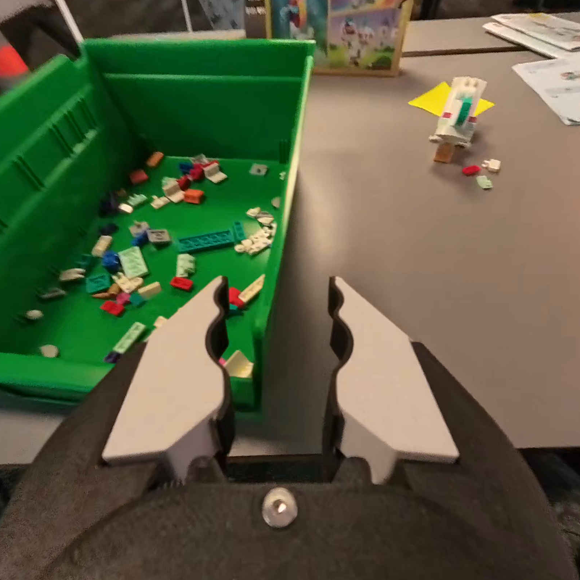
The surface at column 434, row 392 sits 7.6 centimetres from the camera.
The estimated depth of the surface at column 405, row 22 from the camera is 41.8 centimetres.
The camera is separated from the surface at column 193, row 7 by 288.2 centimetres.
The estimated depth of the surface at column 366, row 54 from the camera is 44.9 centimetres.
